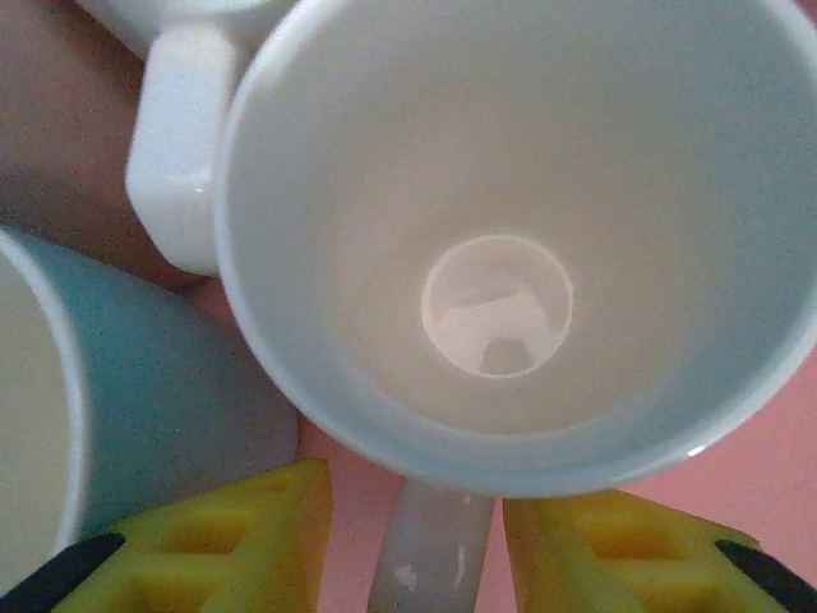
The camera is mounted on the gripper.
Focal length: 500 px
**Question:** How far is the pale blue mug @ [153, 382] displaced vertically from the end effector's aim, in the end effector frame?
**Answer:** Up by 25 mm.

**Question:** Check the distance from my fingertips to the handle @ [429, 554].
**Answer:** 13 mm.

**Question:** lateral delta fingertips to the pale blue mug @ [153, 382]
**Answer:** Left by 43 mm.

**Question:** camera to the pale blue mug @ [153, 382] distance pls
**Answer:** 80 mm.

